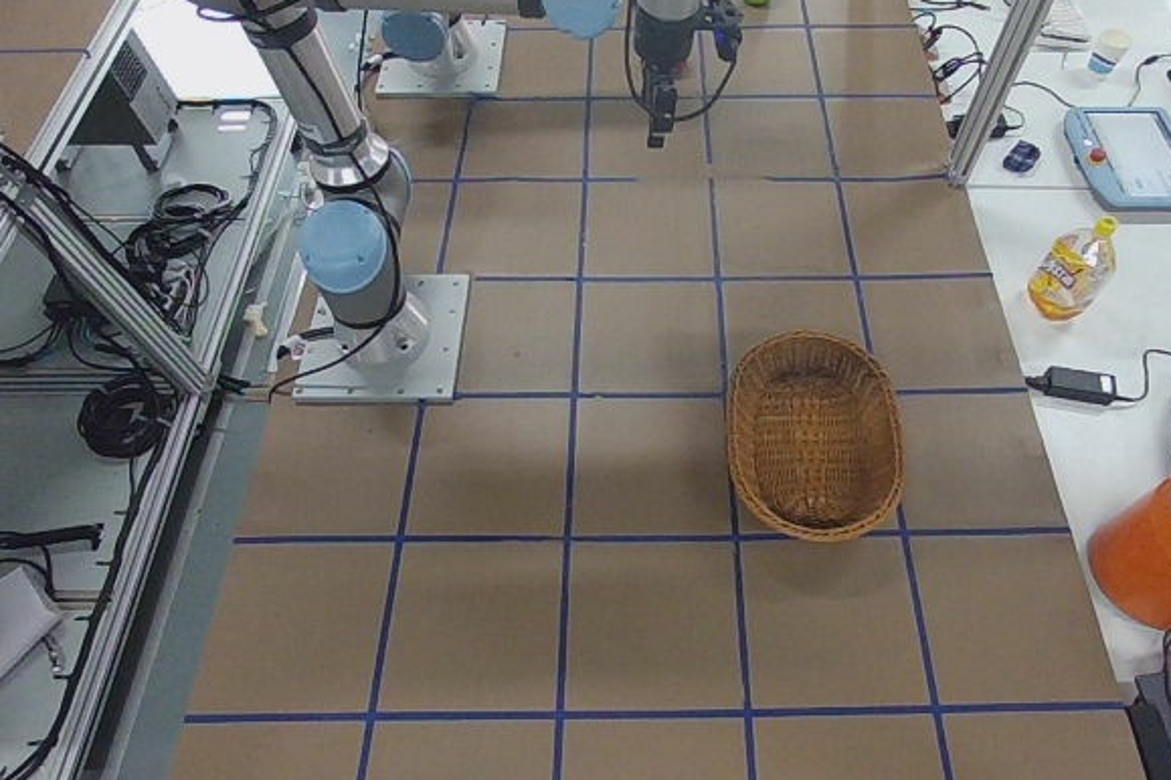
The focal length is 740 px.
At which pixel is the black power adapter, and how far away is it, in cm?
(1078, 384), 125.4 cm
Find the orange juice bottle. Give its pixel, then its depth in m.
(1076, 269), 1.261 m
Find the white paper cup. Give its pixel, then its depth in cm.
(1115, 45), 163.9 cm
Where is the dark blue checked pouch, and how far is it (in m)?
(1024, 154), 1.524 m
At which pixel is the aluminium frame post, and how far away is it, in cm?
(1036, 5), 110.7 cm
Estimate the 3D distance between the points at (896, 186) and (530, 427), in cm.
83.6
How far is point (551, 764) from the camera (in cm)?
91.5
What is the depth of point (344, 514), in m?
1.085
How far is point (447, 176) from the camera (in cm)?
143.1
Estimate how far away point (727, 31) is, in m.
0.904
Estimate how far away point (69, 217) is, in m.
1.511
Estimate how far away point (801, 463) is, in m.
1.098
